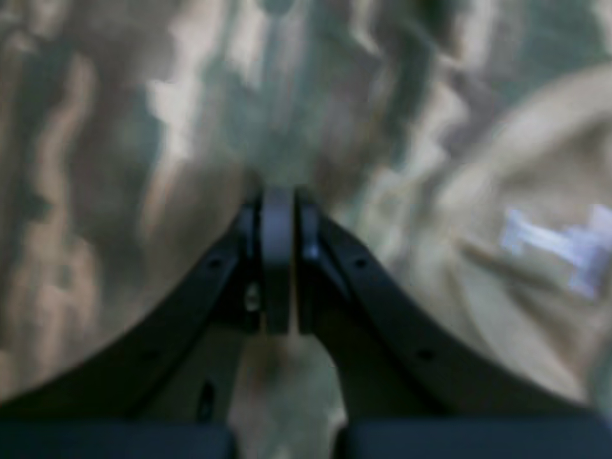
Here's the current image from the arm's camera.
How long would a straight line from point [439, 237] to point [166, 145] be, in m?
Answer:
approx. 0.126m
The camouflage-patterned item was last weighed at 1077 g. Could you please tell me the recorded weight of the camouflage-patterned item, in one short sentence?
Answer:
Its recorded weight is 1077 g.
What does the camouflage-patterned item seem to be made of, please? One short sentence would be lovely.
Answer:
It seems to be made of fabric.
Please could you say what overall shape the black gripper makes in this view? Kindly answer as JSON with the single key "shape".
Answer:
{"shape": "roughly triangular"}
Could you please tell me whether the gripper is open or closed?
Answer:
Closed, or very nearly
